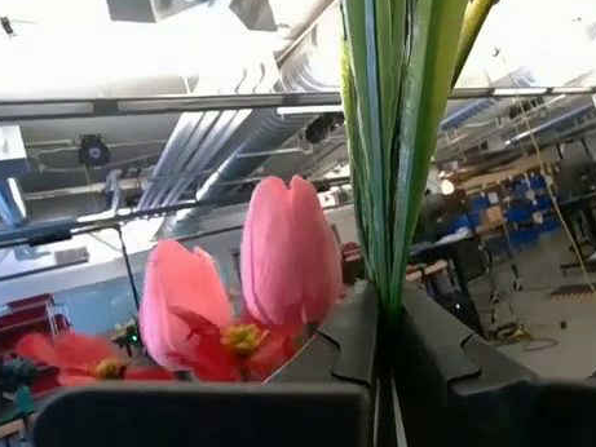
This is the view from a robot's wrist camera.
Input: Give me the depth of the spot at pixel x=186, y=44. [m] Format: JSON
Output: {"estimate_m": 2.707}
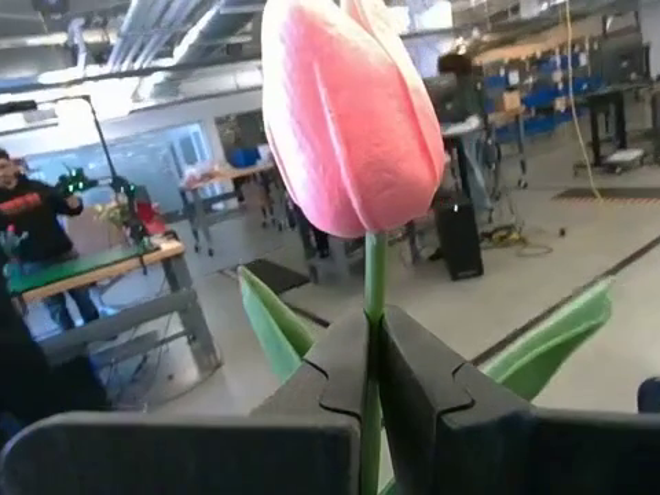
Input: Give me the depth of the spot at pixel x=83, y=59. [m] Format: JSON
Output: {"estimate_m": 4.518}
